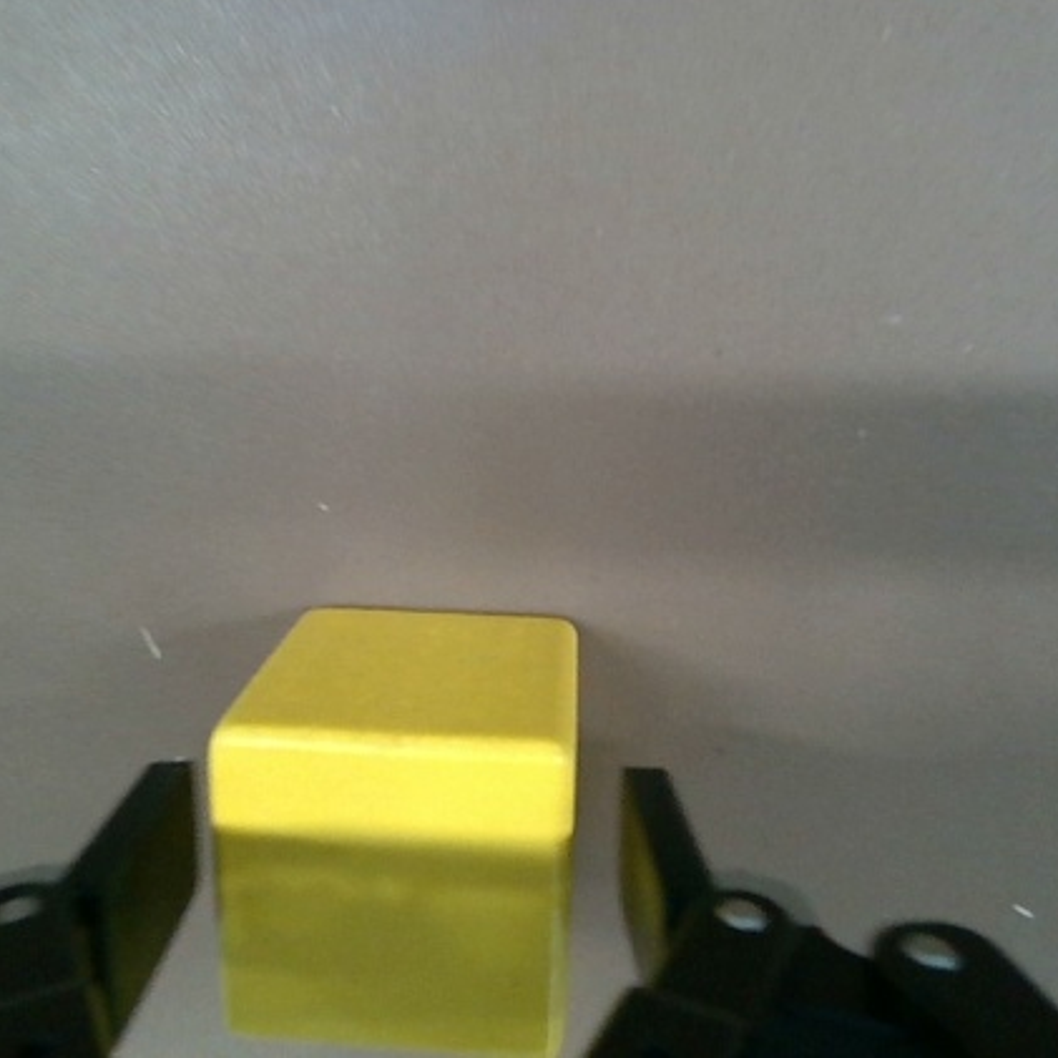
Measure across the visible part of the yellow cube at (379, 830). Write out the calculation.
Actual size ≈ 5.0 cm
Opposite edges: (209, 822), (570, 839)
Size in pixels = √((570 - 209)² + (839 - 822)²) = 361 px
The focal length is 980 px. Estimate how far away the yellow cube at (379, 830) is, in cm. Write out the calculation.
Distance from the camera = focal length · actual size / size in pixels = 980 · 5.0 / 361 = 13.6 cm
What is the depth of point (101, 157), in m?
0.165
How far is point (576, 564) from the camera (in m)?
0.171
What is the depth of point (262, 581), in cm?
17.8
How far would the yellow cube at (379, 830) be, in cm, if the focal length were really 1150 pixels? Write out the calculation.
Distance from the camera = focal length · actual size / size in pixels = 1150 · 5.0 / 361 = 15.9 cm
